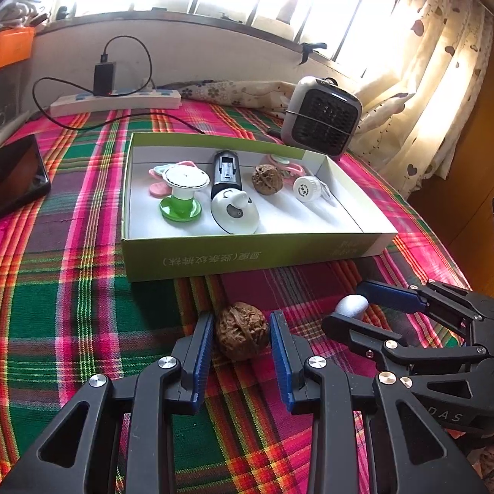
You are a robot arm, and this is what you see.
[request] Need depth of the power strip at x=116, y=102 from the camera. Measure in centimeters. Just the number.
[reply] 30.2
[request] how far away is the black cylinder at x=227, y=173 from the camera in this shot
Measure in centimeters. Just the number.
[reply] 19.7
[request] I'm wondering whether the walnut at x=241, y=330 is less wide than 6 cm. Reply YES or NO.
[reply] YES
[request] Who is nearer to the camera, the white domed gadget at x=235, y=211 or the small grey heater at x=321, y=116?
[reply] white domed gadget
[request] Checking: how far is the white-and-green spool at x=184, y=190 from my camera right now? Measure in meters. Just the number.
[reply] 0.147
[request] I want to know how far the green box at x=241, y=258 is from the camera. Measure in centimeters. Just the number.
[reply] 14.3
